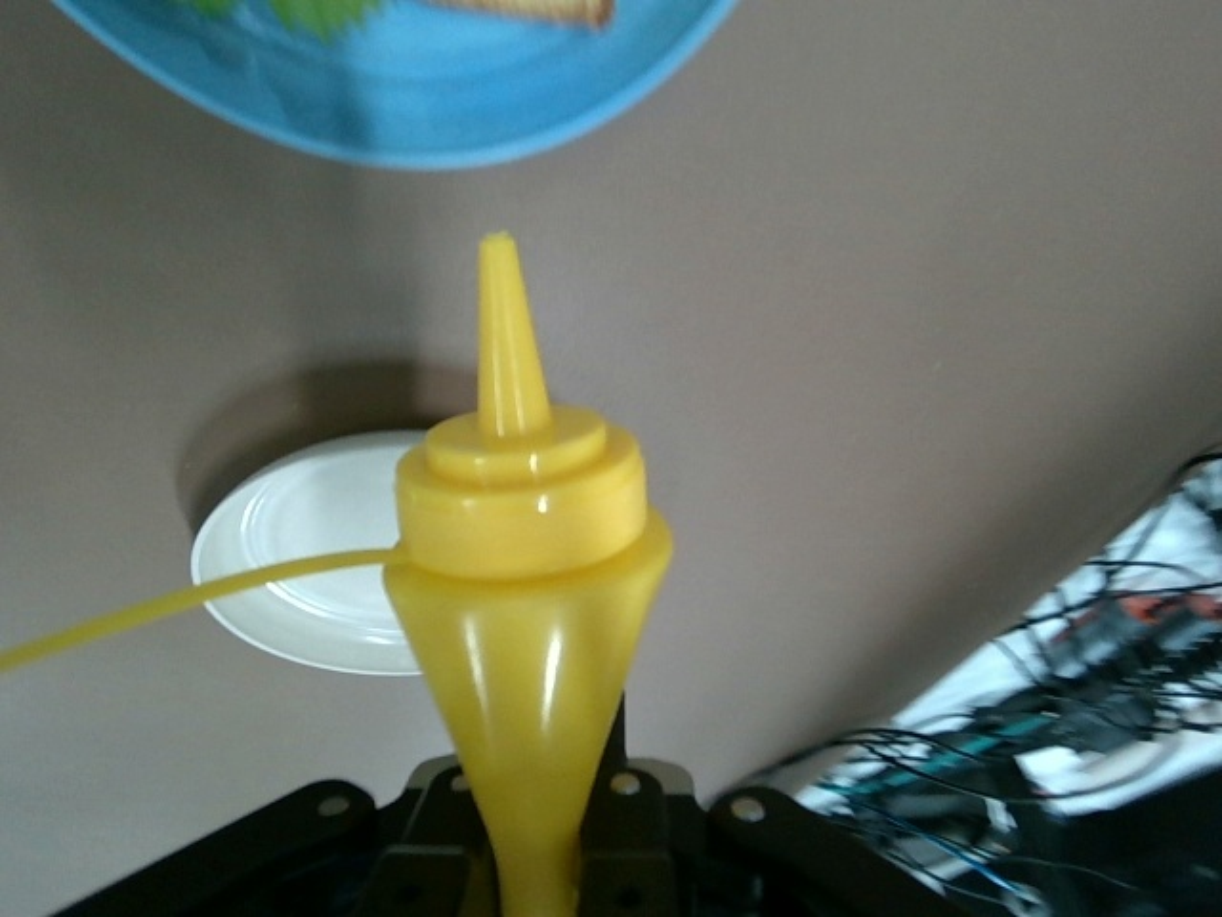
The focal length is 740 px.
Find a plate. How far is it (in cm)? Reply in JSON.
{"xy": [426, 86], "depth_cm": 21.0}
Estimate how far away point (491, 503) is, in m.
0.102
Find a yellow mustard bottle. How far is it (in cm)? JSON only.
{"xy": [524, 583], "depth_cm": 10.4}
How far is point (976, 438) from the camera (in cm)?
39.6
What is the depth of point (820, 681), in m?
0.603
